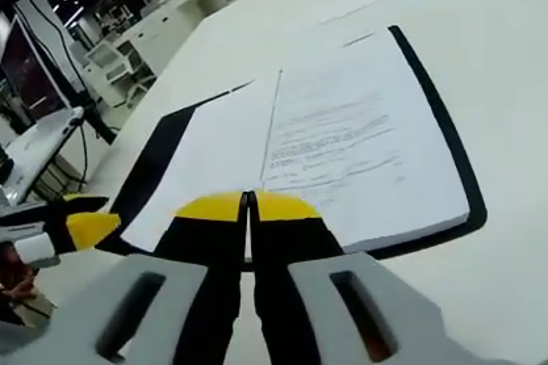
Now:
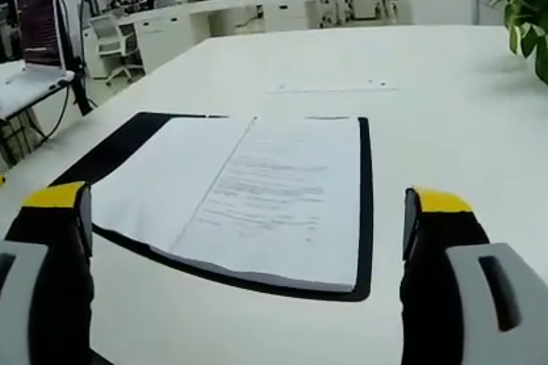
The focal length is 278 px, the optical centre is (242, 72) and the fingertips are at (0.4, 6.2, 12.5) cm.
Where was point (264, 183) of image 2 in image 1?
[320, 134]
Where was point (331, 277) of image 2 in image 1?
[442, 213]
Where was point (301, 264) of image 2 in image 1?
[403, 211]
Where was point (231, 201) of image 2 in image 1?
[291, 170]
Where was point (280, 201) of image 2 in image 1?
[345, 148]
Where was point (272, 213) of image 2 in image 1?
[342, 165]
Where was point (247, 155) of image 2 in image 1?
[289, 112]
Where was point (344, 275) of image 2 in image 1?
[455, 204]
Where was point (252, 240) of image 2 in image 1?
[335, 206]
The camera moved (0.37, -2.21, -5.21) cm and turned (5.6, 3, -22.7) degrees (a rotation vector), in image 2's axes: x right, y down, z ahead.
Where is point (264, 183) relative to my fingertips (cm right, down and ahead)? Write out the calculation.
Match in image 1: (320, 134)
Lens distortion: small
Corrected for the turn = (320, 134) rotated by (-5.6, -3, 22.7) degrees = (271, 185)
Disparity in x = 271 - 264 = 7 px, too small to triangulate
Estimated depth: about 32.5 cm
Right of the camera: about 2.8 cm
Down from the camera: about 13.8 cm
Offset = (right, down, depth) - fingertips = (2.8, 13.8, 32.5) - (0.4, 6.2, 12.5) = (2.4, 7.6, 20.0) cm
Is that point where the fingertips would close? no
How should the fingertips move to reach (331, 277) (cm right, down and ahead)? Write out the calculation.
Match in image 1: (442, 213)
Lens distortion: large, but it has little effect on this depth
Corrected for the turn = (442, 213) rotated by (-5.6, -3, 22.7) degrees = (357, 311)
Disparity in y = 311 - 277 = 34 px
Pixels from centre = 311 - 72 = 239 px
Depth = (focal length * move down - pixels from centre * move ahead) / disparity = (278 * (-2.21) - 239 * (-5.21)) / 34 = (-614.38 - (-1245.19)) / 34 = 630.81 / 34 = 18.6 cm
Right of the camera: about 7.9 cm
Down from the camera: about 18.1 cm
Offset = (right, down, depth) - fingertips = (7.9, 18.1, 18.6) - (0.4, 6.2, 12.5) = (7.5, 11.9, 6.1) cm
Is that point where the fingertips would close? no
